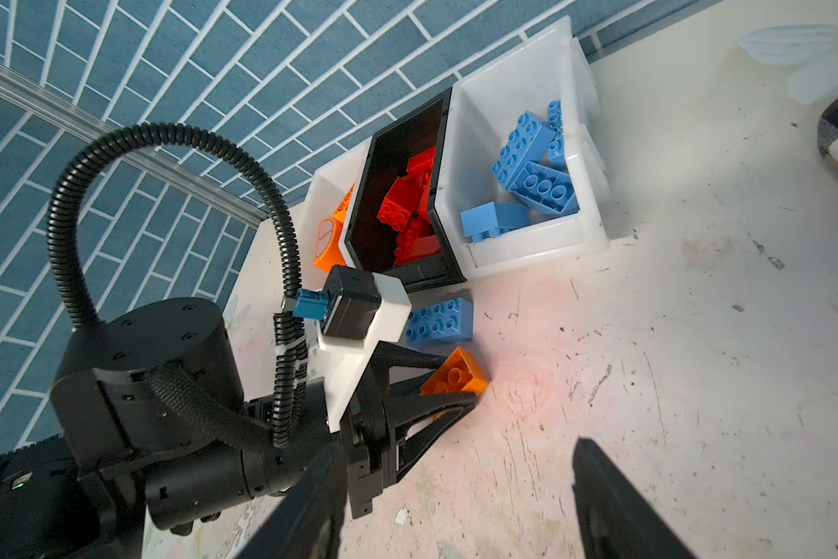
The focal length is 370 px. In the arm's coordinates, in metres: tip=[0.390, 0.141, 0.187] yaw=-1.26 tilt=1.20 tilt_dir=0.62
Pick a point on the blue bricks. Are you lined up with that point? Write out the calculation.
Blue bricks: pixel (534, 168)
Spot straight below the gripper: (641, 500)
Offset right in the image ~ -0.017 m
Offset up in the image ~ 0.240 m
Image right, in the arm's axes = (cos(yaw), sin(yaw)) = (cos(-1.26), sin(-1.26)) = (0.306, -0.952)
Image up, in the arm's axes = (-sin(yaw), cos(yaw)) = (0.952, 0.306)
Move = offset right * image right + offset up * image up = -0.017 * (0.306, -0.952) + 0.240 * (0.952, 0.306) = (0.223, 0.090) m
New position = tip + move = (0.390, 0.141) + (0.223, 0.090) = (0.613, 0.231) m
Length of the move = sqrt(0.223**2 + 0.090**2) = 0.240 m
Lined up (within 0.02 m)? 0.240 >= 0.02, so no
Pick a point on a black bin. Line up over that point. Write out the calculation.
Black bin: pixel (430, 269)
Spot straight below the gripper: (641, 500)
Offset right in the image ~ -0.127 m
Offset up in the image ~ 0.171 m
Image right, in the arm's axes = (cos(yaw), sin(yaw)) = (cos(-1.26), sin(-1.26)) = (0.306, -0.952)
Image up, in the arm's axes = (-sin(yaw), cos(yaw)) = (0.952, 0.306)
Move = offset right * image right + offset up * image up = -0.127 * (0.306, -0.952) + 0.171 * (0.952, 0.306) = (0.124, 0.173) m
New position = tip + move = (0.390, 0.141) + (0.124, 0.173) = (0.514, 0.314) m
Length of the move = sqrt(0.124**2 + 0.173**2) = 0.213 m
Lined up before the move (within 0.02 m)? 0.213 >= 0.02, so no
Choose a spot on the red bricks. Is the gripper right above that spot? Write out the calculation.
Red bricks: pixel (402, 208)
Spot straight below the gripper: (641, 500)
Offset right in the image ~ -0.155 m
Offset up in the image ~ 0.244 m
Image right, in the arm's axes = (cos(yaw), sin(yaw)) = (cos(-1.26), sin(-1.26)) = (0.306, -0.952)
Image up, in the arm's axes = (-sin(yaw), cos(yaw)) = (0.952, 0.306)
Move = offset right * image right + offset up * image up = -0.155 * (0.306, -0.952) + 0.244 * (0.952, 0.306) = (0.185, 0.222) m
New position = tip + move = (0.390, 0.141) + (0.185, 0.222) = (0.575, 0.363) m
Length of the move = sqrt(0.185**2 + 0.222**2) = 0.289 m
Lined up (within 0.02 m)? 0.289 >= 0.02, so no
